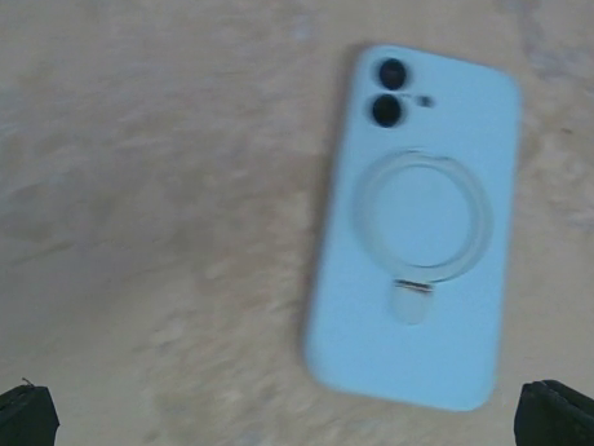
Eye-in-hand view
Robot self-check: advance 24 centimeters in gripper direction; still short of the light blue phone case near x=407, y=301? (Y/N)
N

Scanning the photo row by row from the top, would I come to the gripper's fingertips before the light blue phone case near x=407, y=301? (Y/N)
N

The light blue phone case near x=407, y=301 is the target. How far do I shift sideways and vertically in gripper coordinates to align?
right: 0.049 meters, then down: 0.040 meters

